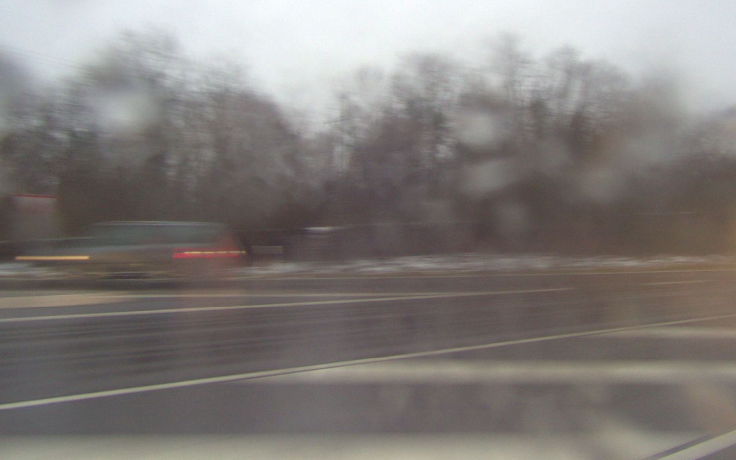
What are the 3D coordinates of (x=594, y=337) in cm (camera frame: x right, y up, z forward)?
(327, -150, 697)

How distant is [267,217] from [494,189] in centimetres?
1043

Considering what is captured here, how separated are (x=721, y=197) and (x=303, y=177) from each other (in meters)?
24.2

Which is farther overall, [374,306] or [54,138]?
[54,138]

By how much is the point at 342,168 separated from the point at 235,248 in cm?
908

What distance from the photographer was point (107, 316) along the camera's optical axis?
789cm

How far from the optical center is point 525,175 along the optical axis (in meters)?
23.1

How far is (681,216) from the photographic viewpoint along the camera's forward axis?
25.7 meters

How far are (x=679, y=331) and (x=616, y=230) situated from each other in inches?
800

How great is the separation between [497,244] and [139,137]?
19265 mm

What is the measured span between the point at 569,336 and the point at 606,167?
22.1 m

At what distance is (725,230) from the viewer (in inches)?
1095

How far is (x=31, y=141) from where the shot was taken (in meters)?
16.7

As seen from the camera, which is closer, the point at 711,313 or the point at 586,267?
the point at 711,313

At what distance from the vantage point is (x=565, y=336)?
683 cm

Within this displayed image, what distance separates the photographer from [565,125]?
939 inches

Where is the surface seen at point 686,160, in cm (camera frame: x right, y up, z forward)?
(1865, 392, 2802)

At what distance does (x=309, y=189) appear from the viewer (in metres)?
21.5

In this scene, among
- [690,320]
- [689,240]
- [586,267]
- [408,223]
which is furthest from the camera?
[689,240]

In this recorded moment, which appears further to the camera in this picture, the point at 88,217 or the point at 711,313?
the point at 88,217

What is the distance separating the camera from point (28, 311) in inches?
332

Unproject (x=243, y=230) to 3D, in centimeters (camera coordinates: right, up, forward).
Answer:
(-533, 1, 2108)

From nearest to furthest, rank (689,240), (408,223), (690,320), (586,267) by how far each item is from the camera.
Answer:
(690,320) → (586,267) → (408,223) → (689,240)
